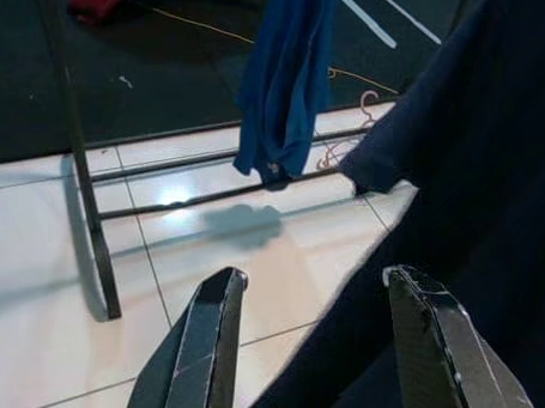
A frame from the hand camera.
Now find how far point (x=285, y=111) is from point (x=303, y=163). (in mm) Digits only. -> 120
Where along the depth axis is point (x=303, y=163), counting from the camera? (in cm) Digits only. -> 93.0
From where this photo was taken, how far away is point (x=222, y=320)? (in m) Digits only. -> 0.085
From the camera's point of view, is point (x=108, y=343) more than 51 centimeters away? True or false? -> True.
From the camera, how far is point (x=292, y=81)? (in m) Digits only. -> 0.812
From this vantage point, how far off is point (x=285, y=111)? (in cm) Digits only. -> 85.1
